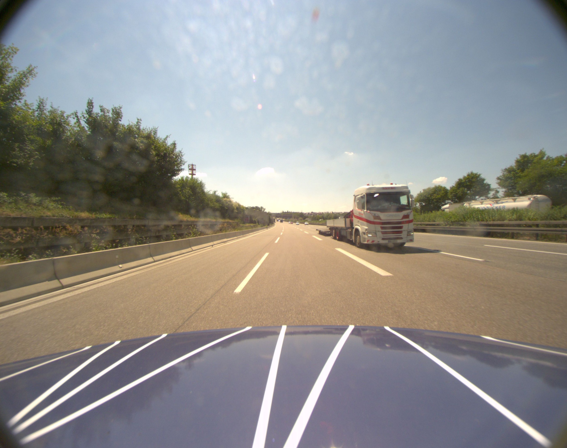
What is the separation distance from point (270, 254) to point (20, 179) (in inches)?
387

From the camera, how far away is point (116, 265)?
7.07 meters

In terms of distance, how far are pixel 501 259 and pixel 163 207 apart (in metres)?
19.1

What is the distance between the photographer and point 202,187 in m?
20.8

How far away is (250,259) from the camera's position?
30.8ft

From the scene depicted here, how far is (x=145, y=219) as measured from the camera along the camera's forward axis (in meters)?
10.7

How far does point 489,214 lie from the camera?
49.3ft

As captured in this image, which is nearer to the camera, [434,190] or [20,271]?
[20,271]

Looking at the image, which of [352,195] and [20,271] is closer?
[20,271]

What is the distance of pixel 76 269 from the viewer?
5763 millimetres

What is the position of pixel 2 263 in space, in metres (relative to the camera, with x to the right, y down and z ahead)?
(-7.10, 0.94, 5.01)

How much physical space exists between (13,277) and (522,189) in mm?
50224

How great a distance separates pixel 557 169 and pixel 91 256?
53.2m

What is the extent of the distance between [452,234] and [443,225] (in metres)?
1.28

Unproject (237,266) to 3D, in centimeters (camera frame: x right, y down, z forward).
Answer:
(-190, 162, 813)

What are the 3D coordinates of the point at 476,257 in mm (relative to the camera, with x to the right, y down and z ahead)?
(7885, 1267, 8184)

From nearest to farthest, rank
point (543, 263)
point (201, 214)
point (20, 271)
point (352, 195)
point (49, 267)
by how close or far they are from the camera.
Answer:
point (20, 271), point (49, 267), point (543, 263), point (352, 195), point (201, 214)

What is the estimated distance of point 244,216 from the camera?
39.5m

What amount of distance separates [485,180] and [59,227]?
204ft

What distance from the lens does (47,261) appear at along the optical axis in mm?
5979

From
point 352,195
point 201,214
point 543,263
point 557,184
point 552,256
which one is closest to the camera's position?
point 543,263

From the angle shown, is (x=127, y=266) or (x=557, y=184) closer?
(x=127, y=266)

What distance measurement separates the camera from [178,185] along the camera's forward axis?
697 inches
